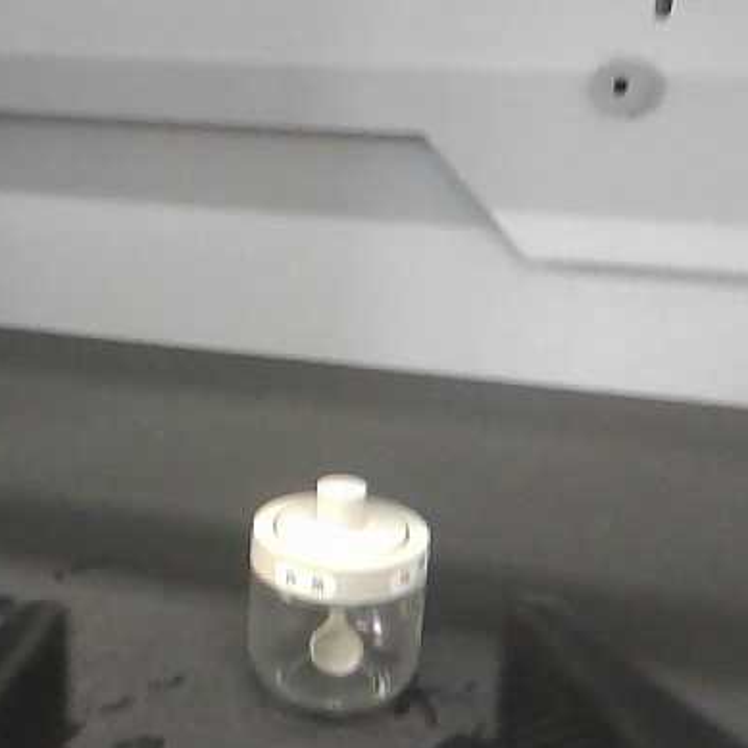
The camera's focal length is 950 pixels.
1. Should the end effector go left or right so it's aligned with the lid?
right
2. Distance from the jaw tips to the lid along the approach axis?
0.263 m
